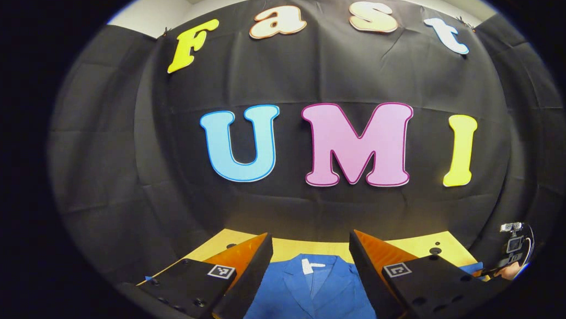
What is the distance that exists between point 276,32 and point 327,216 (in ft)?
2.704

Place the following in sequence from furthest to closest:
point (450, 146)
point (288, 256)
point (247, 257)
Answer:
point (288, 256) → point (450, 146) → point (247, 257)

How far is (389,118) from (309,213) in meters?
0.480

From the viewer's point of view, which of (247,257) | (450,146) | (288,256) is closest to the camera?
(247,257)

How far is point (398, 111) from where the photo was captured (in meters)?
0.441

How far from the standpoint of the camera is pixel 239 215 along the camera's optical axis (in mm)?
737

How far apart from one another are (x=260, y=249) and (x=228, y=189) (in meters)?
0.641

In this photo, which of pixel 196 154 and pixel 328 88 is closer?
pixel 328 88

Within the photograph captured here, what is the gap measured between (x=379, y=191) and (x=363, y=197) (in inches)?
2.41

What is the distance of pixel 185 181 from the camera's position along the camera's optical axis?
777 millimetres

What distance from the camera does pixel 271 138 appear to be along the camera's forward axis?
60.2 cm

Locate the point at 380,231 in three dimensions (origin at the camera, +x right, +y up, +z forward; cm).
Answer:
(36.6, -32.3, 55.0)

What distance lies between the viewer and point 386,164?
0.491 meters

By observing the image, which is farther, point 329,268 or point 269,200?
point 269,200

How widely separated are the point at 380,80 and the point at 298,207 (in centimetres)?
59.1

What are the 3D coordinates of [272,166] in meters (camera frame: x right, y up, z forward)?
(-0.037, -0.030, 0.628)

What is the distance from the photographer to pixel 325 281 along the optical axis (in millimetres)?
417

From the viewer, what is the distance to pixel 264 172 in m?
0.641

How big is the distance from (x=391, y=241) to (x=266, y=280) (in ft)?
1.691

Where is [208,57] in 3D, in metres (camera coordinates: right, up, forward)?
(-0.348, 0.497, 0.594)

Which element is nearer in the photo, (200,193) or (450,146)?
(450,146)

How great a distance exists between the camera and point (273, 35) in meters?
0.506

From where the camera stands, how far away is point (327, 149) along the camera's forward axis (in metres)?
0.548
